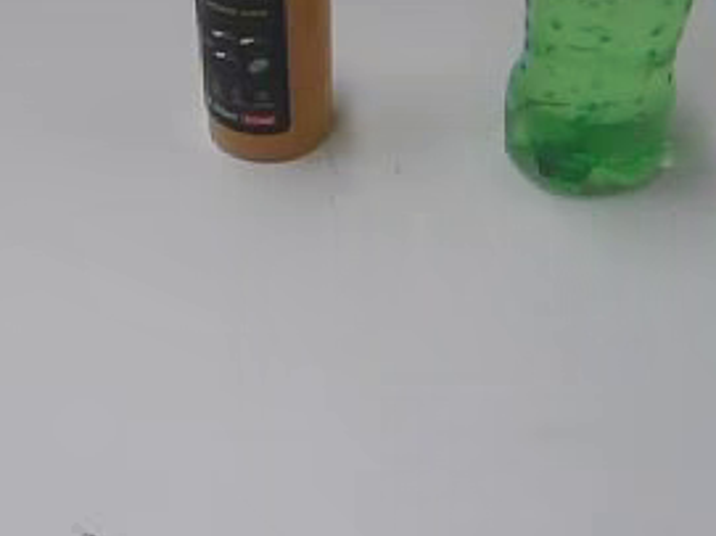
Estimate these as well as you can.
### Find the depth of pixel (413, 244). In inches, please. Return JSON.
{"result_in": 19.3}

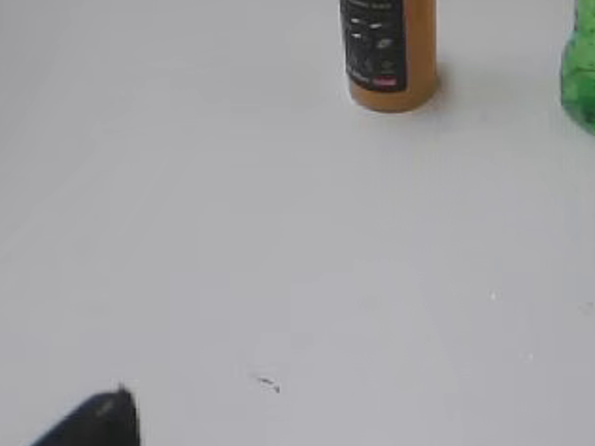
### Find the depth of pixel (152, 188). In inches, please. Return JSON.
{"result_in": 19.6}

